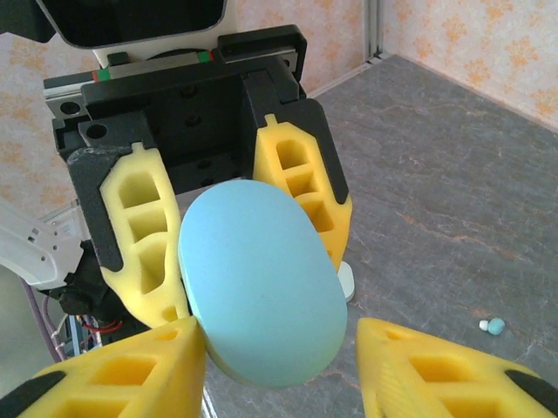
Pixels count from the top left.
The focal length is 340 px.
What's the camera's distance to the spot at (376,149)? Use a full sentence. The camera is separated from the spot at (376,149) by 0.644 m.
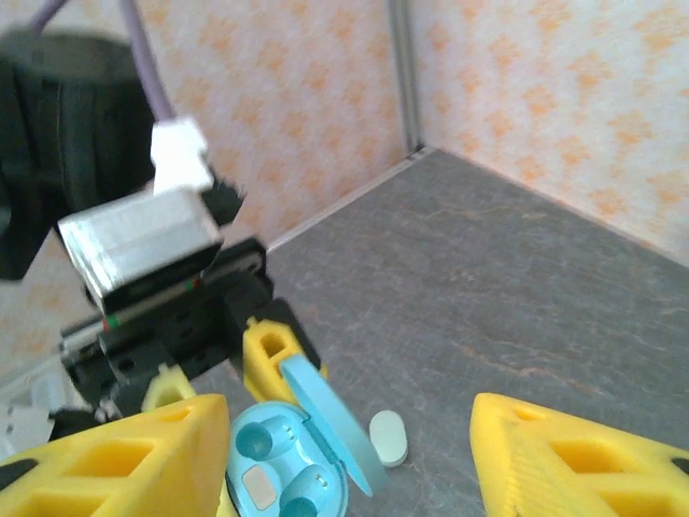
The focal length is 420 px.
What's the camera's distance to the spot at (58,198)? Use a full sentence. The camera is separated from the spot at (58,198) by 0.204 m.
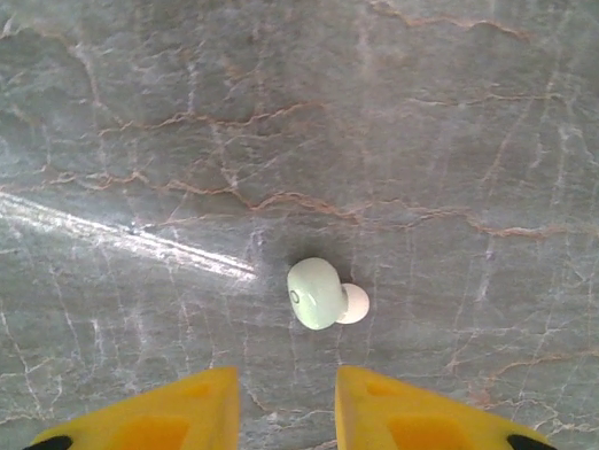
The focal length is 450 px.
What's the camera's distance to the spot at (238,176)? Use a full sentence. The camera is separated from the spot at (238,176) by 0.123 m.
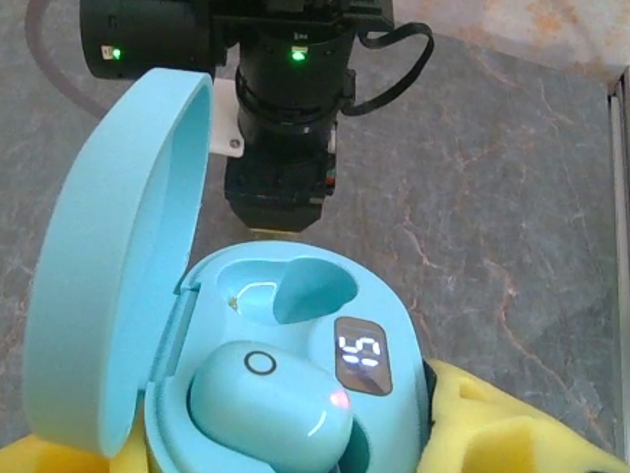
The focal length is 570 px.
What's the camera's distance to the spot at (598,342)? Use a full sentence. The camera is separated from the spot at (598,342) by 0.423 m.
